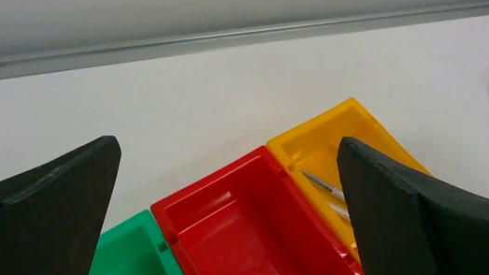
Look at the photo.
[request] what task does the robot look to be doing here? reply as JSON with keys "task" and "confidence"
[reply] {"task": "picking or placing items in coloured bins, possibly sorting", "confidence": "low"}
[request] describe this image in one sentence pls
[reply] Two dark gripper fingers frame a white tabletop holding green, red and yellow bins, with a thin pale object lying in the yellow one.
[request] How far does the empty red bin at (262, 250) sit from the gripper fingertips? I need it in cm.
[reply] 25
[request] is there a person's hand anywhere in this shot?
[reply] No, no hand in view.
